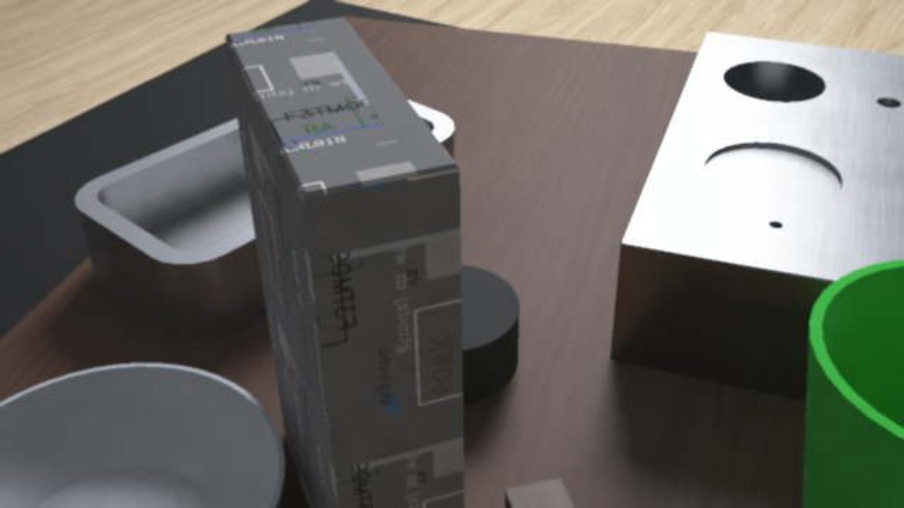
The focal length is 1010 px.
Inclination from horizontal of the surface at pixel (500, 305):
0°
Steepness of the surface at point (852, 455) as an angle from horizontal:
82°
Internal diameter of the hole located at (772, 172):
5 centimetres
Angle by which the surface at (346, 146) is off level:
0°
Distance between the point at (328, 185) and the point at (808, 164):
25 centimetres
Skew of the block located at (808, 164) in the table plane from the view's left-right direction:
70°
